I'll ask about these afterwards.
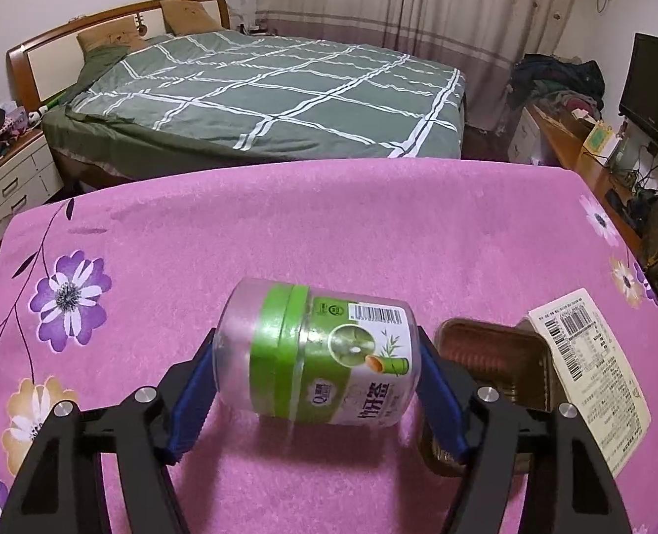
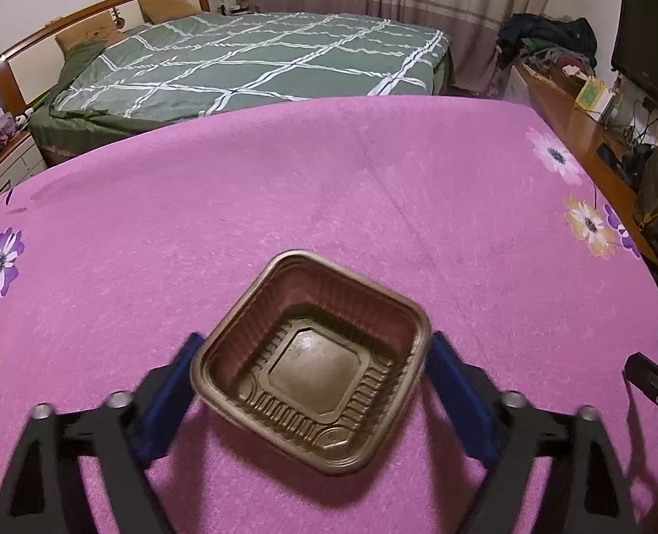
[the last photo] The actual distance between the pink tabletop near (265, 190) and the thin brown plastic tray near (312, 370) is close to 11 cm.
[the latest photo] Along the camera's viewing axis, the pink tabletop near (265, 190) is 17 cm out.
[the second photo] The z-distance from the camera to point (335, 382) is 11 cm.
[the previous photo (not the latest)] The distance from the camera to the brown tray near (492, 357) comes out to 14 cm.
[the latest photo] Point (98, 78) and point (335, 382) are 171 cm apart.
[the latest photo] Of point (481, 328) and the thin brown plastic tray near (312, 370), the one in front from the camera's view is the thin brown plastic tray near (312, 370).
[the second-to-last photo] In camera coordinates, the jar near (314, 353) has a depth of 9 cm.
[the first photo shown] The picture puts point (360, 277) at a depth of 17 cm.
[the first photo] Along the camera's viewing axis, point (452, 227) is 20 cm out.
